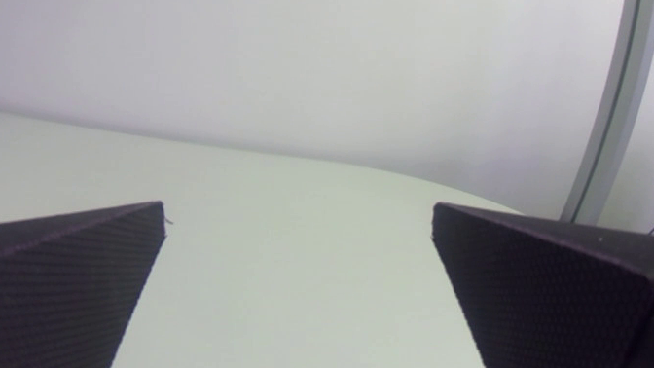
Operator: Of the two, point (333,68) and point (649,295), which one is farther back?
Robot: point (333,68)
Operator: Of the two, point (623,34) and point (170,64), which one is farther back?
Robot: point (170,64)
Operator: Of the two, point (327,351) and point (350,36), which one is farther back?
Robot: point (350,36)
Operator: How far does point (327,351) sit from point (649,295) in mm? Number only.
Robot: 381
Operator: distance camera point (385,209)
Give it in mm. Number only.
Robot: 669
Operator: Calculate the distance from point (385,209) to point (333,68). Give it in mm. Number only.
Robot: 257
